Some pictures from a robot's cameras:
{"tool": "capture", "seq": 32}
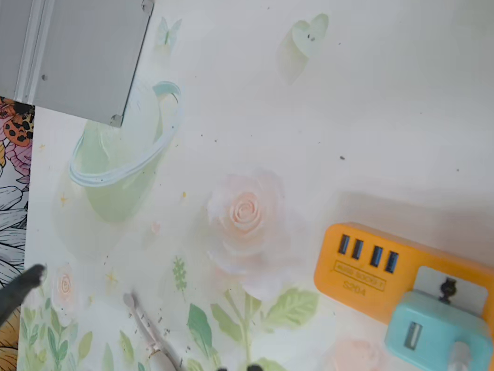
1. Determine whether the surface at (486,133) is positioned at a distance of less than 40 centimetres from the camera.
yes
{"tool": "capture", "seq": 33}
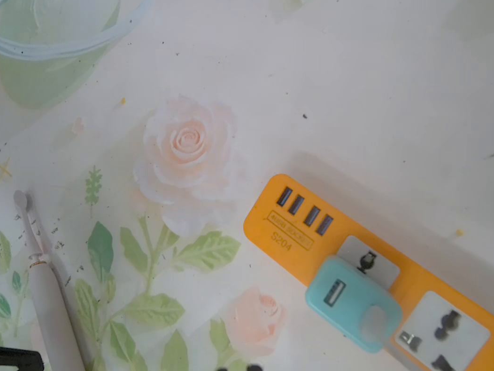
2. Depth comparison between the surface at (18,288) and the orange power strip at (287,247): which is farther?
the surface at (18,288)
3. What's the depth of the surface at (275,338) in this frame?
about 23.2 centimetres
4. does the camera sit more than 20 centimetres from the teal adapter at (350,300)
no
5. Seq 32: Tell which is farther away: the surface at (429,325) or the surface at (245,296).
the surface at (245,296)
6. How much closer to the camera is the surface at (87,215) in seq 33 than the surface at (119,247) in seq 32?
11.9 centimetres
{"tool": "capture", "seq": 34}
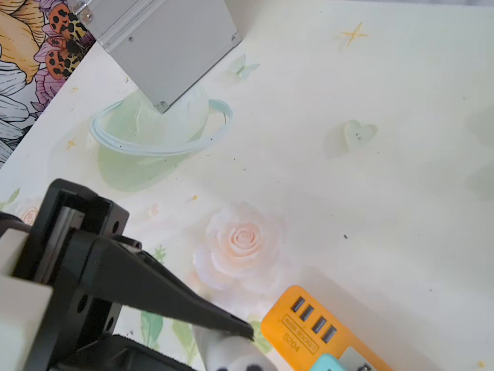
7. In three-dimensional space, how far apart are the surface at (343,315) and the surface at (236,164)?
about 19.6 centimetres
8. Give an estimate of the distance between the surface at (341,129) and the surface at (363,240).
about 12.0 centimetres
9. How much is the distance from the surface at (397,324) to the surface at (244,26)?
about 42.6 centimetres
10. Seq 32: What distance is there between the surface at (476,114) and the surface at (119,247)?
about 41.1 centimetres
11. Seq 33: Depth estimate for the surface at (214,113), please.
about 27.9 centimetres
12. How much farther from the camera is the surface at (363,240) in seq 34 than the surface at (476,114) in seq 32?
8.0 centimetres
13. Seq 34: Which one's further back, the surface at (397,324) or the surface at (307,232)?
the surface at (307,232)
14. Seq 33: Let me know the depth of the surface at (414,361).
about 18.2 centimetres
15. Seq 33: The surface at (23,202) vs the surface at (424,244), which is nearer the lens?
the surface at (424,244)
